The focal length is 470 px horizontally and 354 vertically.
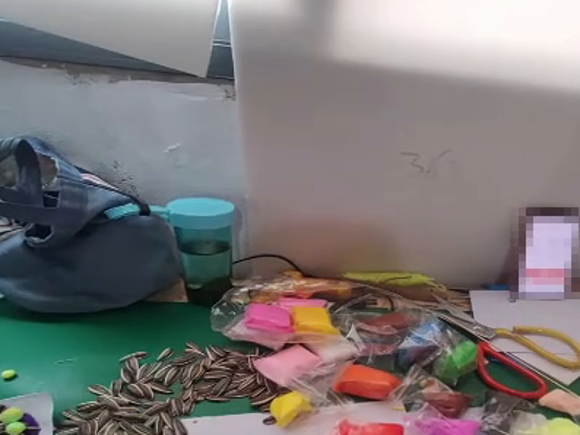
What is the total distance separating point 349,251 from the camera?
2.185 feet

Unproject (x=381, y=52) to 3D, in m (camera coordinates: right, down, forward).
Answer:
(0.098, -0.218, 0.515)

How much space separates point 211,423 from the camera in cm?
42.1

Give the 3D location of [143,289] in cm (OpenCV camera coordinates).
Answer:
(-17.5, 12.3, 61.4)

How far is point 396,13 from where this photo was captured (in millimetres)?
491

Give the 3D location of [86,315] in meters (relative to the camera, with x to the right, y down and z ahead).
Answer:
(-0.240, 0.163, 0.605)

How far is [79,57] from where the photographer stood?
555 millimetres

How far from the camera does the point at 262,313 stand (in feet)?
1.69

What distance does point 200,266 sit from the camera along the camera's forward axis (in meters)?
0.60

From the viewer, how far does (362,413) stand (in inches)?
16.09

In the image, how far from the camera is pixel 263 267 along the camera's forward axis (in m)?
0.68

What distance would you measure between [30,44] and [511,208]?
1.844 feet

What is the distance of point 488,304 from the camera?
0.59m

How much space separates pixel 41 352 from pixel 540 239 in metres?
0.61
